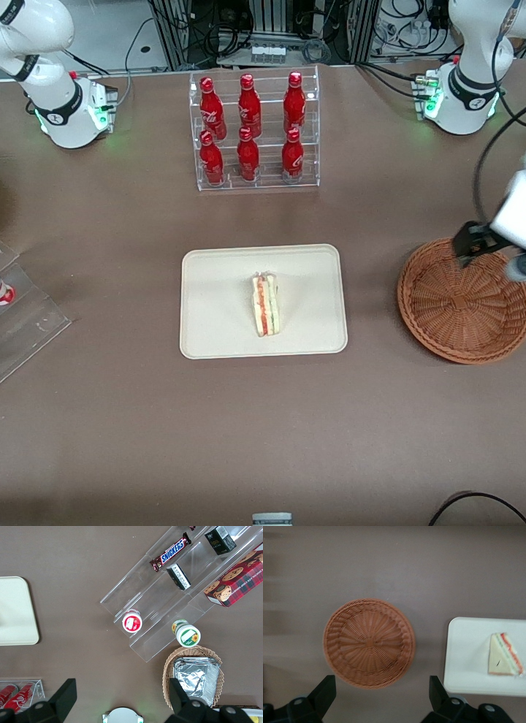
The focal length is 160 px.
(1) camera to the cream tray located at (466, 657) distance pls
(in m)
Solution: 0.551 metres.
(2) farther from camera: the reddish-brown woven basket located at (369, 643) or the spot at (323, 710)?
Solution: The reddish-brown woven basket located at (369, 643).
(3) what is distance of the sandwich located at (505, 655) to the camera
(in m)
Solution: 0.489 metres.
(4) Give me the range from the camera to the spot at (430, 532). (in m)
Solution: 0.514 metres.
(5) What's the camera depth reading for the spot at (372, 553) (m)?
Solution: 0.524 metres.
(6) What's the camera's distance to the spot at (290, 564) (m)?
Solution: 0.535 metres.
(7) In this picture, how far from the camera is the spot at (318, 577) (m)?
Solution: 0.537 metres.
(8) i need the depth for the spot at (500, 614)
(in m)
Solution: 0.534 metres.
